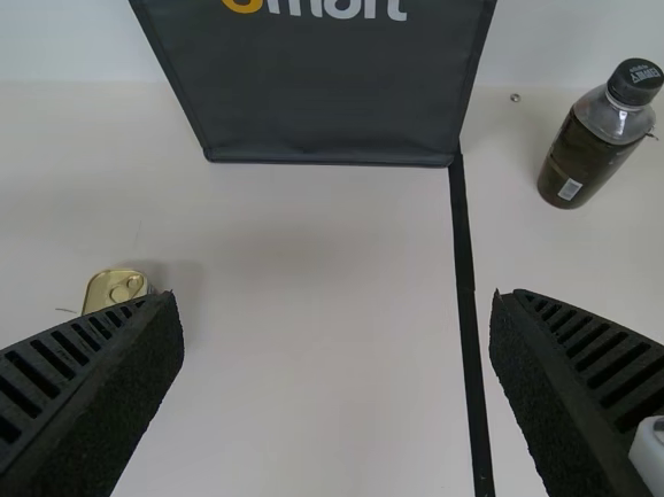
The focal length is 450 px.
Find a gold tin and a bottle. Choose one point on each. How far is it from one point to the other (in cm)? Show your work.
Gold tin: pixel (116, 286), depth: about 42.0 cm
Bottle: pixel (611, 119), depth: about 40.0 cm
Gap in the image plane: about 47.8 cm
Depth gap = 42.0 - 40.0 = 2.0 cm
Straight-line distance = sqrt(gap in the image plane^2 + depth gap^2) = sqrt(47.8^2 + 2.0^2) = 47.8 cm
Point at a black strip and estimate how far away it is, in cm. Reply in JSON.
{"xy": [457, 192], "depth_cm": 52.3}
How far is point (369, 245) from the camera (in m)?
0.492
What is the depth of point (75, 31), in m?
0.531
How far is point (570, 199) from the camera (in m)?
0.490
